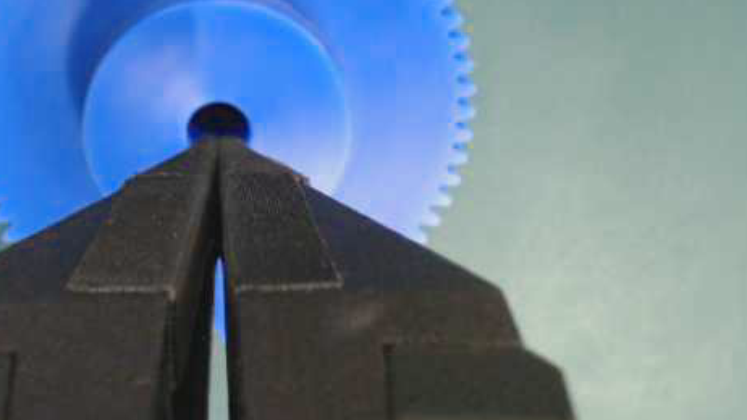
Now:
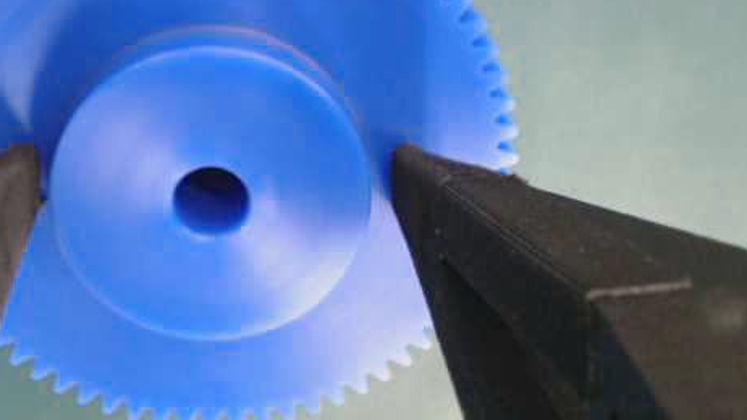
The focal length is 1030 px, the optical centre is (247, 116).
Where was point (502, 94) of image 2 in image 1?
[463, 57]
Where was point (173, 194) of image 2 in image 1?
[187, 124]
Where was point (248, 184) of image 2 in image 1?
[249, 118]
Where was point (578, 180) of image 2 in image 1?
[525, 142]
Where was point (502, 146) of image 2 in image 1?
[461, 101]
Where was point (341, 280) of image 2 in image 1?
hidden
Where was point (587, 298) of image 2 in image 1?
on the gripper
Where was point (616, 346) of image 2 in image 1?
on the gripper
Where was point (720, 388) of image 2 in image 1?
on the gripper
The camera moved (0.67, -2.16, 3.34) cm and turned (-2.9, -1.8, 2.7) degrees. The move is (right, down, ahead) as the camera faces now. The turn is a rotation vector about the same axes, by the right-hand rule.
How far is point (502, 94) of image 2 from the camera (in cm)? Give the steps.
Match in image 1: (463, 57)
Lens distortion: small
With the camera's turn undone = (463, 57) rotated by (2.9, 1.8, -2.7) degrees = (494, -7)
Parallax in y = -7 - 94 = -101 px
Pixels from centre = -7 - 116 = -123 px
Depth = (focal length · move down - pixels from centre · move ahead) / parallax = (1030 · (-2.16) - (-123) · 3.34) / (-101) = (-2224.8 - (-410.82)) / (-101) = -1813.98 / (-101) = 18.0 cm
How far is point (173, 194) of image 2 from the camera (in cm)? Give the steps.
Match in image 1: (187, 124)
Lens distortion: small
With the camera's turn undone = (187, 124) rotated by (2.9, 1.8, -2.7) degrees = (219, 74)
Parallax in y = 74 - 194 = -120 px
Pixels from centre = 74 - 116 = -42 px
Depth = (focal length · move down - pixels from centre · move ahead) / parallax = (1030 · (-2.16) - (-42) · 3.34) / (-120) = (-2224.8 - (-140.28)) / (-120) = -2084.52 / (-120) = 17.4 cm
